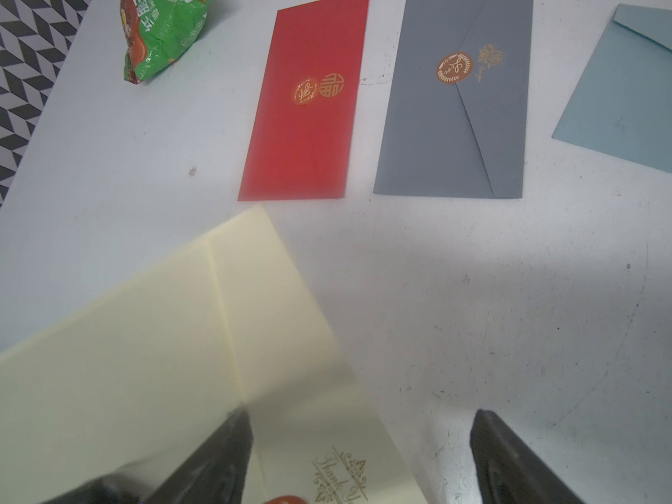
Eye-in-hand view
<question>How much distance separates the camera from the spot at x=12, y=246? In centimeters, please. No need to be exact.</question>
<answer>~39 centimeters</answer>
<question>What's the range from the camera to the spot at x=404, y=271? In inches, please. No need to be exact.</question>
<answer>~8 inches</answer>
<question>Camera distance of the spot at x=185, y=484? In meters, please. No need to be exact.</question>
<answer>~0.06 meters</answer>
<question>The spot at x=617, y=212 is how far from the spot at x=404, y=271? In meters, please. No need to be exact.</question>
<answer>~0.14 meters</answer>
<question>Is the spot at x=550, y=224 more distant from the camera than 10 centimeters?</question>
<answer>Yes</answer>
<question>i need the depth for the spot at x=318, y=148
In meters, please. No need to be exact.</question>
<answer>~0.27 meters</answer>
